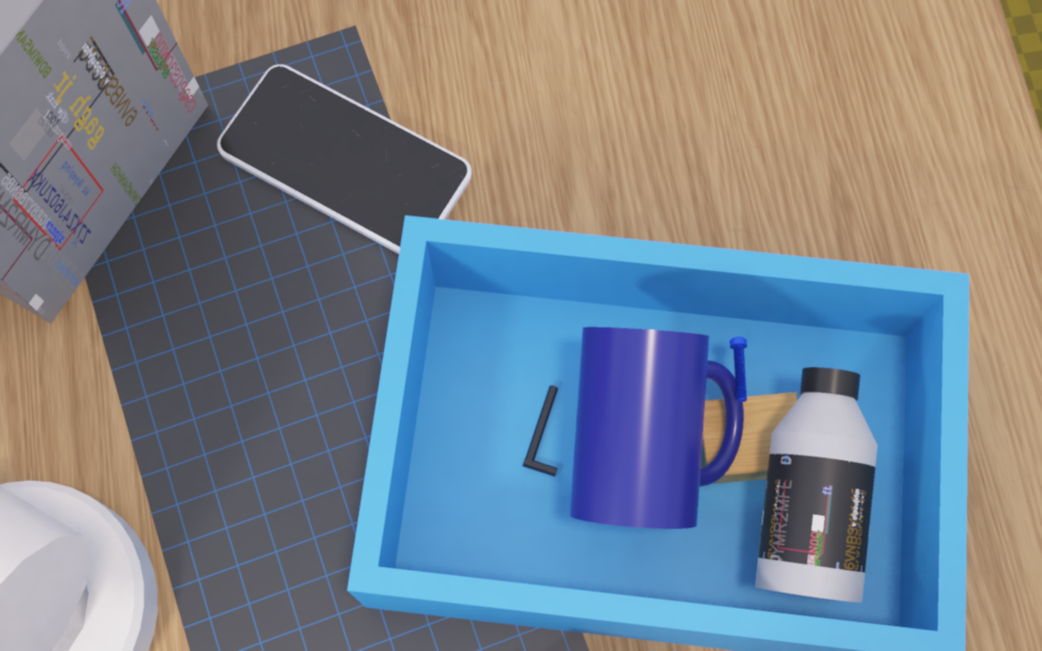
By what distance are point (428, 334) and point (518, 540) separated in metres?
0.130

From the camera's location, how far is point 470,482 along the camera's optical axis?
0.738 meters

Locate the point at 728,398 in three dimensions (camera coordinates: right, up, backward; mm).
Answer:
(111, -39, -711)

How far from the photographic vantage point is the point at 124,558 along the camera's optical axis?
695 millimetres

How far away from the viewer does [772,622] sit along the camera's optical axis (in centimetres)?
64.2

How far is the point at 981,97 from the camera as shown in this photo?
32.03 inches

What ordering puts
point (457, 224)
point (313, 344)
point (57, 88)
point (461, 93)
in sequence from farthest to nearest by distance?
point (461, 93) → point (313, 344) → point (457, 224) → point (57, 88)

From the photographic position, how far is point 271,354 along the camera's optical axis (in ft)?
2.512

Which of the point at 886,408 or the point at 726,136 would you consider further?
the point at 726,136

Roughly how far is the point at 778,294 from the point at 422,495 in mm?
225

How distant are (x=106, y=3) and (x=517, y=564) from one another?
362mm

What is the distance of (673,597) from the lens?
0.717 m

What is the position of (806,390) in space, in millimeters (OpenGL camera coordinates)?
(148, -34, -688)

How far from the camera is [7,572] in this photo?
53.1 centimetres

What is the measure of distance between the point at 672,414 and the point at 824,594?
116 millimetres

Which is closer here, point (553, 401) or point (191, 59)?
point (553, 401)

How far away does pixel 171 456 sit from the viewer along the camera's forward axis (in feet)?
2.452
